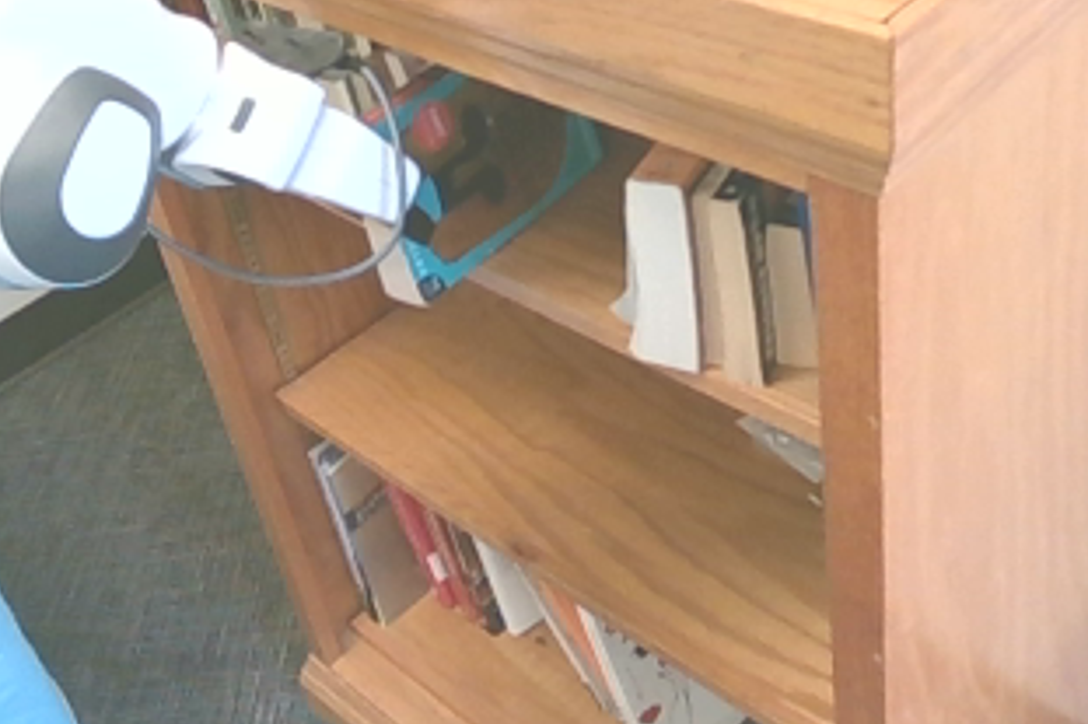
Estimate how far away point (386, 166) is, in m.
0.772
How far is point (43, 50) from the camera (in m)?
0.674
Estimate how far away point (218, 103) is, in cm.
75.0
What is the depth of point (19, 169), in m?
0.655
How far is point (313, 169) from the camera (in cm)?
75.1
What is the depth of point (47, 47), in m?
0.675
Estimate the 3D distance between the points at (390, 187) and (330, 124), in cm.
5.0
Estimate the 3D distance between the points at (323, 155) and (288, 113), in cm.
3.1
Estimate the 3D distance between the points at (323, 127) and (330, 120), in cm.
0.5
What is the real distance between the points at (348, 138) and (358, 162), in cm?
1.5
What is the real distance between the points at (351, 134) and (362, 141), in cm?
0.7
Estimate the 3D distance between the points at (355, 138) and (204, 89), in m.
0.086
